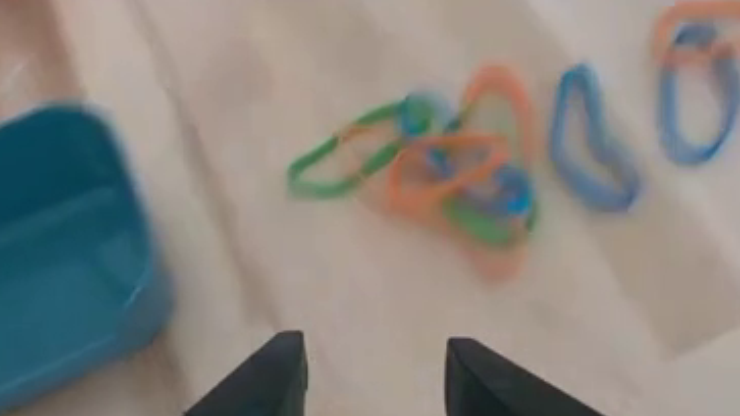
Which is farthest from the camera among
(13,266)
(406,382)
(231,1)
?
(231,1)

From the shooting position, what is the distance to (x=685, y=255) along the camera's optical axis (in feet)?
0.97

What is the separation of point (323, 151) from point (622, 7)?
176mm

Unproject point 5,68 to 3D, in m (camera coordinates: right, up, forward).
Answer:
(-0.205, 0.079, 0.359)

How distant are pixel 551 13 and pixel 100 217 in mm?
253

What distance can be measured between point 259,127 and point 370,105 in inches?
2.24

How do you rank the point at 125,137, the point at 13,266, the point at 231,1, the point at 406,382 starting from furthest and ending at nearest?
the point at 231,1 → the point at 125,137 → the point at 13,266 → the point at 406,382

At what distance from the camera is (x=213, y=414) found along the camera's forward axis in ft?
0.23

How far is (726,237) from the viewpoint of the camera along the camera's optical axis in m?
0.30

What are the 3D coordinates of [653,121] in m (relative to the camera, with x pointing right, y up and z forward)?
(0.134, 0.041, 0.328)

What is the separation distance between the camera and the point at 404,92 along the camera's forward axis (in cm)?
34.0

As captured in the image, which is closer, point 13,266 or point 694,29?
point 13,266

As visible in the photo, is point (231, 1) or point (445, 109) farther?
point (231, 1)

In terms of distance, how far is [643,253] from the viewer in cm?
29.7

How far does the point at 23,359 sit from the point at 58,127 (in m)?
0.10

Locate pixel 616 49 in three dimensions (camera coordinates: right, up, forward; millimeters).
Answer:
(123, 79, 347)

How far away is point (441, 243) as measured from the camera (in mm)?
302

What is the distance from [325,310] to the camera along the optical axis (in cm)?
28.9

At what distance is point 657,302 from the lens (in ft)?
0.94

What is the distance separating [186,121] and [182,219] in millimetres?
57

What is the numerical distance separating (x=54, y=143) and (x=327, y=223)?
127 mm

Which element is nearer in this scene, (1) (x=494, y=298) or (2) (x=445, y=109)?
(1) (x=494, y=298)

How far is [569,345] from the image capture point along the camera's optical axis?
0.28 metres
